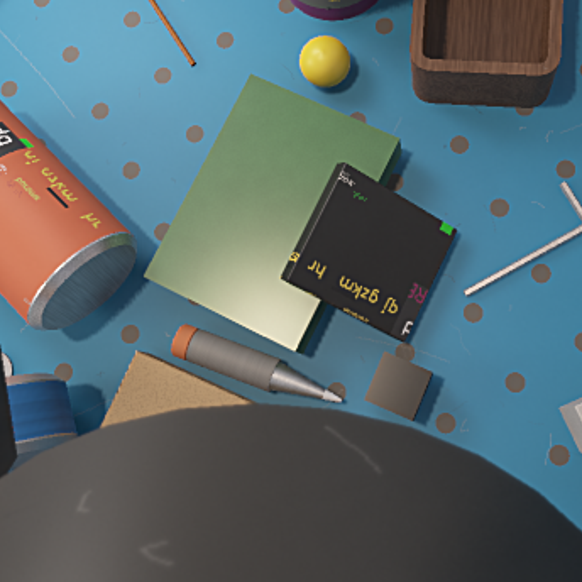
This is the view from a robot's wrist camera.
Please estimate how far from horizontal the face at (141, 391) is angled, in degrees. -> 0°
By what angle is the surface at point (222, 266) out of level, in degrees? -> 0°
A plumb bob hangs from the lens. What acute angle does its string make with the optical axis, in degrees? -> 13°
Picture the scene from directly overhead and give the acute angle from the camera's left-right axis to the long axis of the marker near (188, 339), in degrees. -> 21°
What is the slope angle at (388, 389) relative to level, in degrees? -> 0°
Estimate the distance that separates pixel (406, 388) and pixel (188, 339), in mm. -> 113 millimetres
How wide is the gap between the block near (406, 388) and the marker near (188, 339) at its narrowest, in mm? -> 12 millimetres
